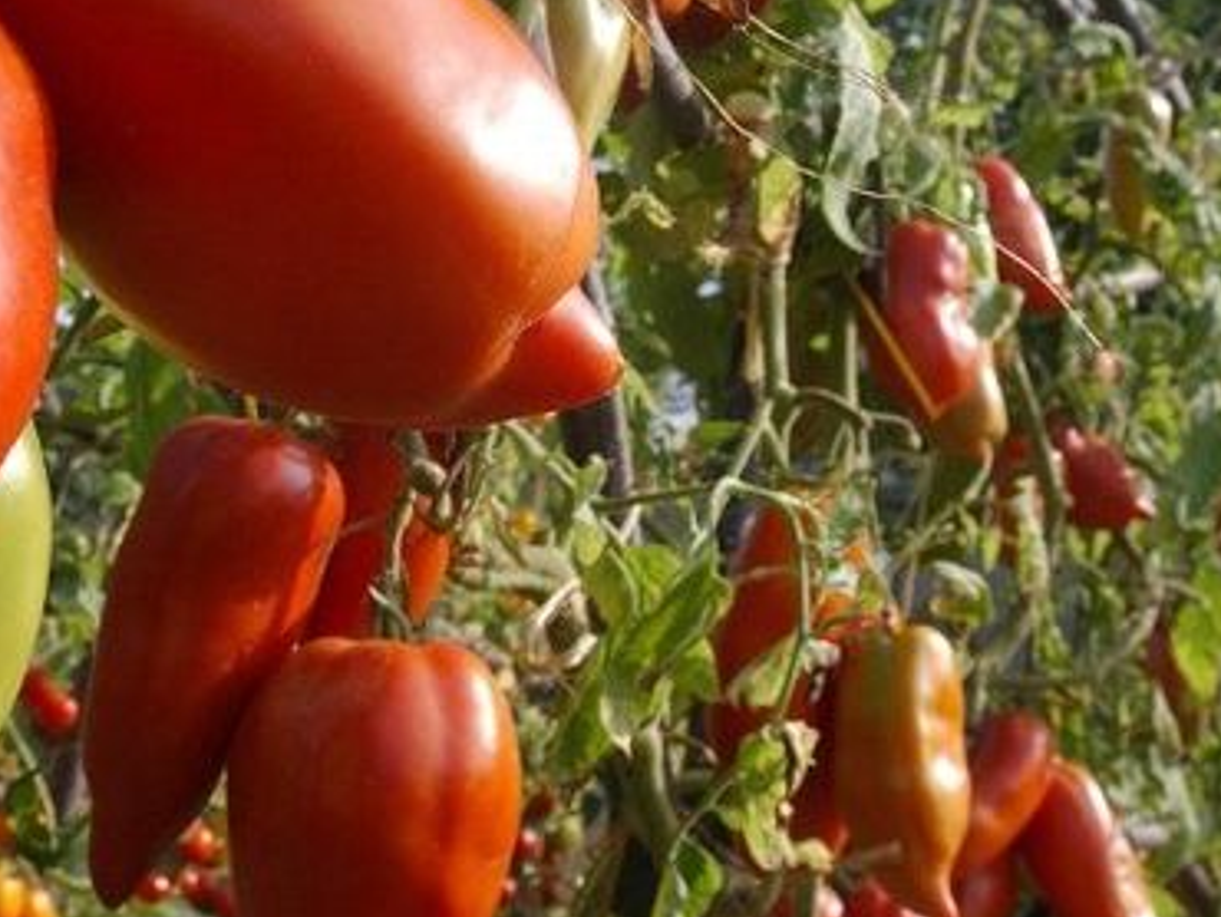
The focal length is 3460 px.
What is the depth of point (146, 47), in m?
0.485
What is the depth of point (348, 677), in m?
0.757
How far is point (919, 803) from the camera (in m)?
0.994
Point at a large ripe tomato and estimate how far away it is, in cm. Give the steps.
Location: (196, 628)
Endpoints: (100, 898), (268, 427)
Size in pixels = √((268 − 100)² + (898 − 427)²) = 500 px
Actual size ≈ 11.3 cm
Depth = focal length × actual size / size in pixels = 3460 × 11.3 / 500 = 78.2 cm
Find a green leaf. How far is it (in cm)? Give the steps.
Location: (853, 123)
Endpoints: (843, 242), (859, 11)
Size in pixels = √((859 − 843)² + (242 − 11)²) = 232 px
Actual size ≈ 6.8 cm
Depth = focal length × actual size / size in pixels = 3460 × 6.8 / 232 = 101.4 cm
